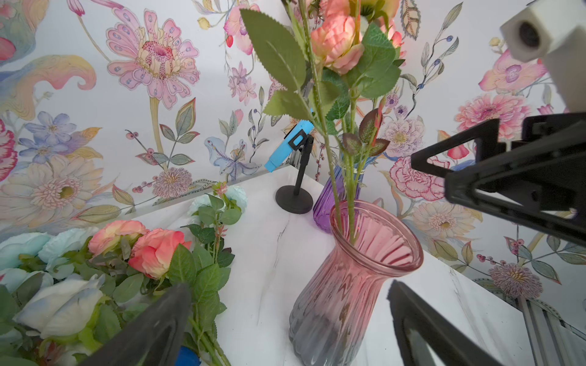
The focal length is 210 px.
> In a re-render with exponential distance fog, which would show weaker contrast, the pink vase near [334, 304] or the pink bloom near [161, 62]?
[A] the pink vase
[B] the pink bloom
B
> If the pink vase were pushed toward the right edge of the photo, would it get horizontally farther from the pink rose near [153, 249]?
[A] no
[B] yes
B
> If the arm slides the pink vase to the right in the image, does that move it away from or toward the pink bloom?
[A] toward
[B] away from
B
> In the camera image, with column numbers increasing rightward, does the pink bloom have a larger or smaller column number than the gripper?
[A] smaller
[B] larger
A
> Does the pink bloom fail to be nearer the camera than the pink vase?
[A] no
[B] yes
B
